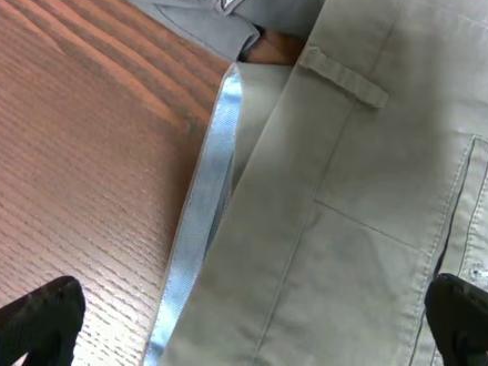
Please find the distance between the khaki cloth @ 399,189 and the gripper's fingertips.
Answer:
123 millimeters
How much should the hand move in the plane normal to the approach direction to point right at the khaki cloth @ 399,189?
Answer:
76 millimeters right, 22 millimeters down
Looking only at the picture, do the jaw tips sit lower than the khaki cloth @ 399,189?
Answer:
yes
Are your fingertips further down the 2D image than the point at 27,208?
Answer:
yes
